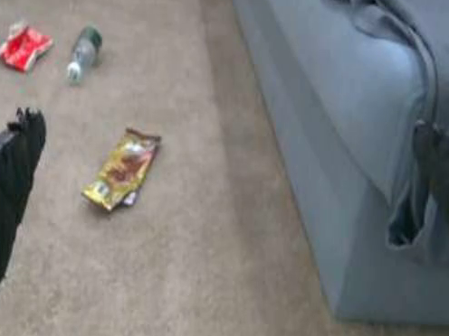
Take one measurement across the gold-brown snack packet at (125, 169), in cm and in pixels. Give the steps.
True span ≈ 8.1 cm
Edge pixels: (108, 157), (143, 182)
Span in pixels = √((143 - 108)² + (182 - 157)²) = 43 px
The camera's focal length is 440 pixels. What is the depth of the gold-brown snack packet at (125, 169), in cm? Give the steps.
Depth = focal length · true span / span in pixels = 440 · 8.1 / 43 = 82.9 cm
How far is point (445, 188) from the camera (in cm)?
11.3
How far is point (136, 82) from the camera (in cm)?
107.9
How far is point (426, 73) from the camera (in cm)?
42.8
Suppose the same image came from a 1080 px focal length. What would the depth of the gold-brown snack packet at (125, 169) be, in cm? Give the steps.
Depth = focal length · true span / span in pixels = 1080 · 8.1 / 43 = 203.4 cm
